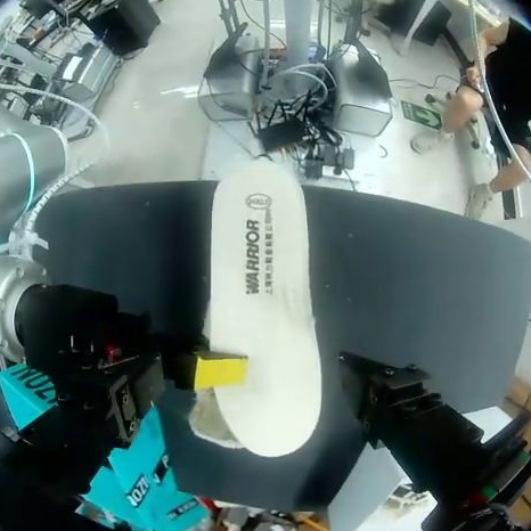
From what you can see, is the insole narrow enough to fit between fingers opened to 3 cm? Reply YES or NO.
NO
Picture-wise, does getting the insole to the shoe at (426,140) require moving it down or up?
up
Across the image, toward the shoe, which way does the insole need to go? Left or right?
right
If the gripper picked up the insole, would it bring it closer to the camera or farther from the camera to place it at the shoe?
farther
